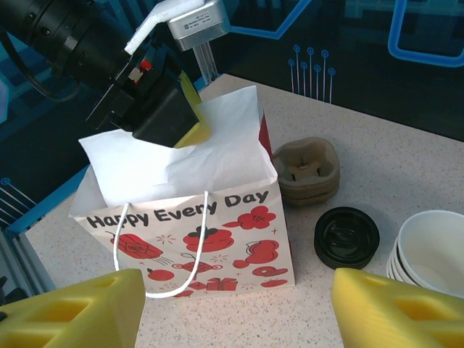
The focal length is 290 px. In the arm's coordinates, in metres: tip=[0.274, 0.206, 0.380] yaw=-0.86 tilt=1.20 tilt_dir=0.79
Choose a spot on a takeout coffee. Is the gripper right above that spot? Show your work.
Takeout coffee: pixel (346, 237)
Going straight down, the gripper lands: below the image
Offset right in the image ≈ 0.104 m
Offset up in the image ≈ 0.184 m
Image right, in the arm's axes = (cos(yaw), sin(yaw)) = (cos(-0.86), sin(-0.86)) = (0.652, -0.758)
Image up, in the arm's axes = (-sin(yaw), cos(yaw)) = (0.758, 0.652)
Move = offset right × image right + offset up × image up = 0.104 × (0.652, -0.758) + 0.184 × (0.758, 0.652) = (0.207, 0.041) m
New position = tip + move = (0.274, 0.206) + (0.207, 0.041) = (0.481, 0.247) m
Length of the move = √(0.207² + 0.041²) = 0.211 m
Lined up (within 0.02 m)? 0.211 ≥ 0.02, so no
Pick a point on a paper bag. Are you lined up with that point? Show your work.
Paper bag: pixel (217, 217)
Going straight down, the gripper lands: below the image
Offset right in the image ≈ -0.050 m
Offset up in the image ≈ 0.126 m
Image right, in the arm's axes = (cos(yaw), sin(yaw)) = (cos(-0.86), sin(-0.86)) = (0.652, -0.758)
Image up, in the arm's axes = (-sin(yaw), cos(yaw)) = (0.758, 0.652)
Move = offset right × image right + offset up × image up = -0.050 × (0.652, -0.758) + 0.126 × (0.758, 0.652) = (0.063, 0.120) m
New position = tip + move = (0.274, 0.206) + (0.063, 0.120) = (0.337, 0.326) m
Length of the move = √(0.063² + 0.120²) = 0.136 m
Lined up (within 0.02 m)? 0.136 ≥ 0.02, so no
